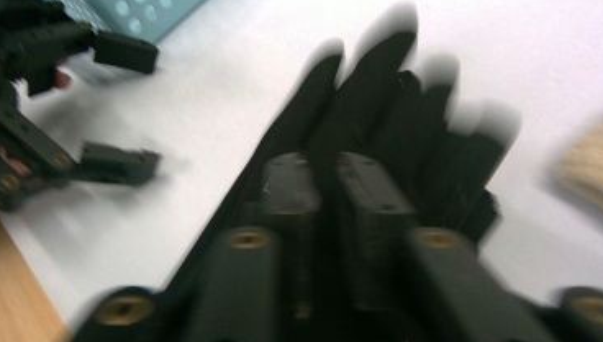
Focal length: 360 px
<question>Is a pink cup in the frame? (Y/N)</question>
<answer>N</answer>
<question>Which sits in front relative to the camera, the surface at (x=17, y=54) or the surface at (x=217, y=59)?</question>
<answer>the surface at (x=17, y=54)</answer>
